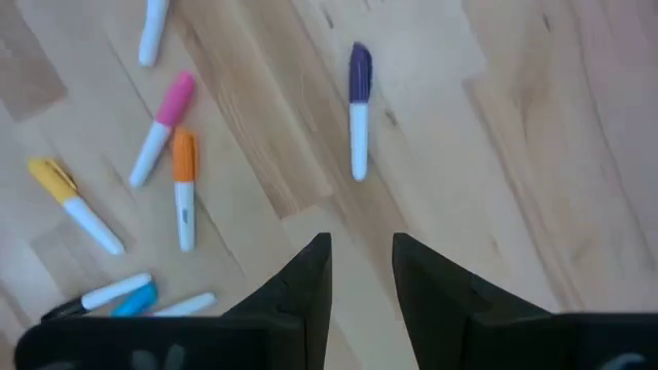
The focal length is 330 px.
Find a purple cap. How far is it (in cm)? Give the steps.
Location: (362, 58)
Opposite edges: (360, 43), (360, 102)
Size in the image = 102 - 43 = 59 px
Actual size ≈ 3.7 cm
Depth = focal length * actual size / size in the image = 330 * 3.7 / 59 = 20.7 cm
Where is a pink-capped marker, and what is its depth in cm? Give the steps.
Location: (181, 90)
Opposite edges: (133, 186), (190, 73)
Size in the image = sqrt((190 - 133)^2 + (186 - 73)^2) = 127 px
Actual size ≈ 8.8 cm
Depth = focal length * actual size / size in the image = 330 * 8.8 / 127 = 22.9 cm
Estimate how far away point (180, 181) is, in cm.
22.8
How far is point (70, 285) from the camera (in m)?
0.25
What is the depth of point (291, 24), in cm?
22.1
